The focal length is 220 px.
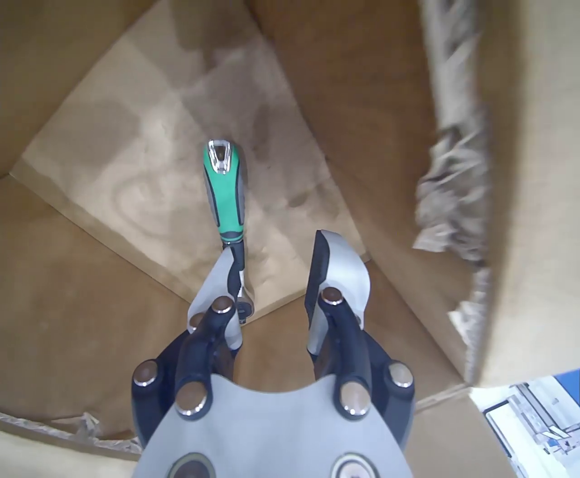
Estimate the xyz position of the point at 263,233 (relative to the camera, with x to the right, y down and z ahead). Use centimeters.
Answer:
(-2.1, -0.3, 22.9)

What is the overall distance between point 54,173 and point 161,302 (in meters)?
0.150

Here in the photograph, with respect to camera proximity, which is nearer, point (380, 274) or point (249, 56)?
point (249, 56)

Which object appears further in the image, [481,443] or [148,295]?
[148,295]

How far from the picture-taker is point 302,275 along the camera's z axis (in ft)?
0.898

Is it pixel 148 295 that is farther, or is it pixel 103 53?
pixel 148 295

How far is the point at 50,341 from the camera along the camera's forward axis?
5.64 inches

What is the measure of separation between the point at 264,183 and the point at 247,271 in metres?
0.108

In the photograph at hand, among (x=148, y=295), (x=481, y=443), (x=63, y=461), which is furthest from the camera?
(x=148, y=295)

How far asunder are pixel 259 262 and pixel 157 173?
0.435 ft

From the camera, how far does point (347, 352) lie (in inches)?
2.86

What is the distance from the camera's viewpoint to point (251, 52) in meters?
0.140

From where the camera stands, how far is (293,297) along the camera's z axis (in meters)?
0.294

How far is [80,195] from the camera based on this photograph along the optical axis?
179 mm

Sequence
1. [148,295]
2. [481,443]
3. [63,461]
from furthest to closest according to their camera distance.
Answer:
[148,295]
[481,443]
[63,461]

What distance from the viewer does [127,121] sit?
0.504ft

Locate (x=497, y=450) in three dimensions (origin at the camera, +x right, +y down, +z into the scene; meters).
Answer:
(0.163, 0.161, 0.142)

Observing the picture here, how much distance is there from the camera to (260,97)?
15.7cm

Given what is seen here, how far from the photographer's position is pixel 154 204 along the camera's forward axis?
19.4cm

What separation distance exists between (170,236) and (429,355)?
0.260 m

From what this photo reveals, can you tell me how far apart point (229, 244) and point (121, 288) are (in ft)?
0.377

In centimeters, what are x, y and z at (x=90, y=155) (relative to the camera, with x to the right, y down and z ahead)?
(-14.9, -6.4, 16.2)

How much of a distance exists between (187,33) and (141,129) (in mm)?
73
